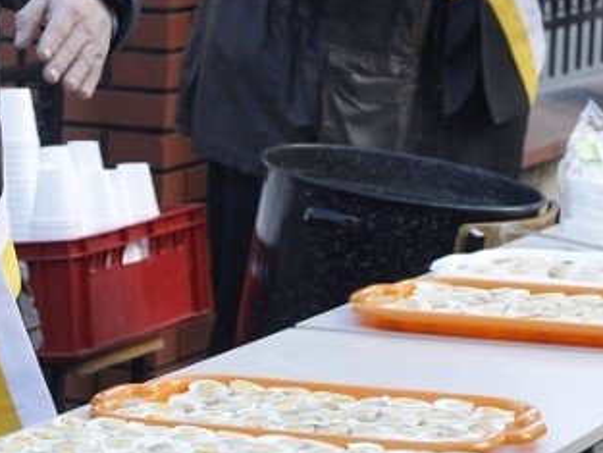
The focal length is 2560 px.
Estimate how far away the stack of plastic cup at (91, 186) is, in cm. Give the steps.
Edge pixels: (84, 139), (105, 232)
Physical span ≈ 18.8 cm
Span in the image = √((105 − 84)² + (232 − 139)²) = 95 px
Depth = focal length × physical span ÷ span in the image = 2560 × 18.8 ÷ 95 = 506.6 cm
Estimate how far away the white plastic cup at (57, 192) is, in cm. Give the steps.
Edge pixels: (52, 145), (59, 240)
Physical span ≈ 18.6 cm
Span in the image = √((59 − 52)² + (240 − 145)²) = 95 px
Depth = focal length × physical span ÷ span in the image = 2560 × 18.6 ÷ 95 = 501.2 cm
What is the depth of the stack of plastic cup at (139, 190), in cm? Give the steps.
Edge pixels: (129, 162), (143, 222)
Physical span ≈ 12.6 cm
Span in the image = √((143 − 129)² + (222 − 162)²) = 62 px
Depth = focal length × physical span ÷ span in the image = 2560 × 12.6 ÷ 62 = 520.3 cm
